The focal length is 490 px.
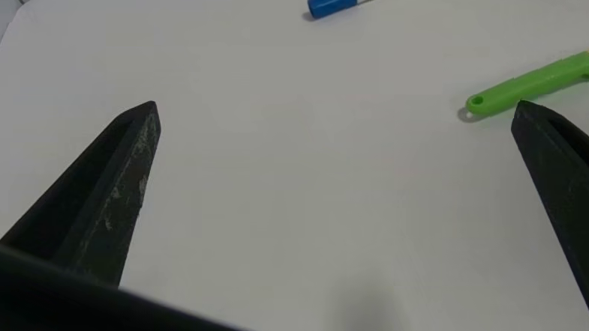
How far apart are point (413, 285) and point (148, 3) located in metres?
0.39

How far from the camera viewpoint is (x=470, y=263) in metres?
0.22

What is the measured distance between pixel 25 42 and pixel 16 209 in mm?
253

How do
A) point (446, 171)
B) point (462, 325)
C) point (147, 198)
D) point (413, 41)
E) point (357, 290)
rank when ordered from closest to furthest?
point (462, 325), point (357, 290), point (446, 171), point (147, 198), point (413, 41)

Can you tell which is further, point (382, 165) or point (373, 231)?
point (382, 165)

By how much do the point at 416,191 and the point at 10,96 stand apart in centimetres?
36.3

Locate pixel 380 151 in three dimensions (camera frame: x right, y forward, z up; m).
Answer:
(0.048, 0.274, 0.008)

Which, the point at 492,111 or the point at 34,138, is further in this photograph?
the point at 34,138

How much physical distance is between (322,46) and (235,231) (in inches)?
6.43

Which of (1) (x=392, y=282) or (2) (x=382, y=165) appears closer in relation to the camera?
(1) (x=392, y=282)

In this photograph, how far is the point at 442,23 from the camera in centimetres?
33.7

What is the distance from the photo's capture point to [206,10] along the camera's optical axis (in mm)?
438

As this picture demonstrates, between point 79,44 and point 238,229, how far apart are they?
0.30 meters

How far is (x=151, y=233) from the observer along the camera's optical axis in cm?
27.6

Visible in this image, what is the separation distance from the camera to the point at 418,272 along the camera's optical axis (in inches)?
8.72

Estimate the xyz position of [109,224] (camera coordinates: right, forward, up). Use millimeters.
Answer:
(-32, 85, -10)

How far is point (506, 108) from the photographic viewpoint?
265 millimetres

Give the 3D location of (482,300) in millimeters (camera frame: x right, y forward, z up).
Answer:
(78, 207, -56)

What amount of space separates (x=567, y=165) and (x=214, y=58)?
1.049 feet

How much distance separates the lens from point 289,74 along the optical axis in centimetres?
34.2

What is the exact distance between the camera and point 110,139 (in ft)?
0.32

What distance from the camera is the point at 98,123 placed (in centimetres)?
35.9

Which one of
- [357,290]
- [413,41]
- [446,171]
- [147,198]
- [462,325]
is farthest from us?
[413,41]
